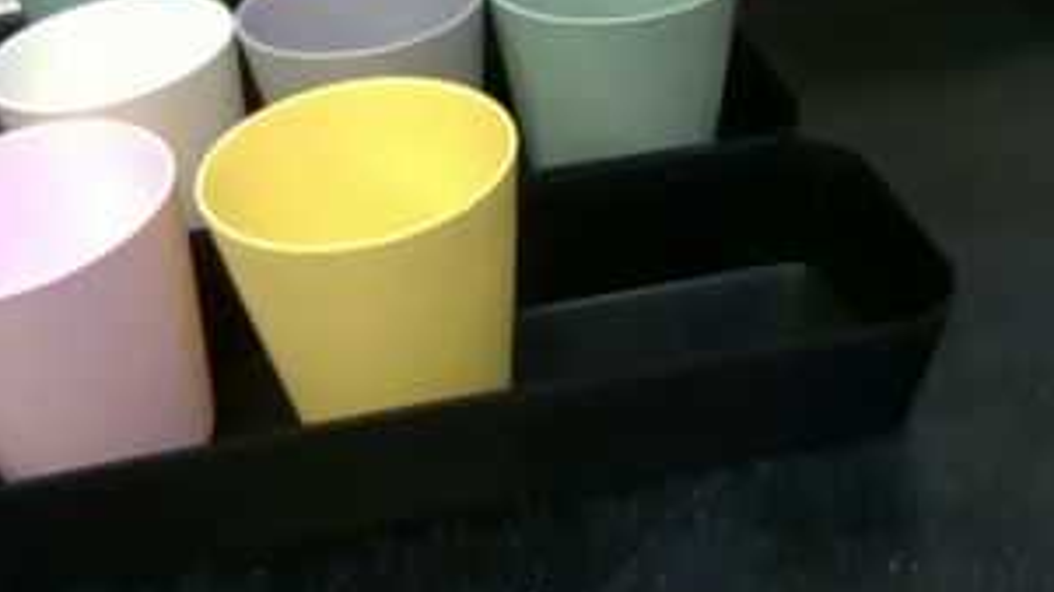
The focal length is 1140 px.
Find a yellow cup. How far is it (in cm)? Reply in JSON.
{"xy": [351, 190], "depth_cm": 29.4}
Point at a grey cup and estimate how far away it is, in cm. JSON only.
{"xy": [376, 15], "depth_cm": 36.1}
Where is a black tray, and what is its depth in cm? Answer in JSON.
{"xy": [733, 271], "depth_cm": 35.0}
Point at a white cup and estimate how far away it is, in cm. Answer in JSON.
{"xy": [127, 57], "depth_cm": 34.6}
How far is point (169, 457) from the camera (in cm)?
25.5
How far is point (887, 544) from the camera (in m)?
0.26
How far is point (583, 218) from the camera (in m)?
0.34
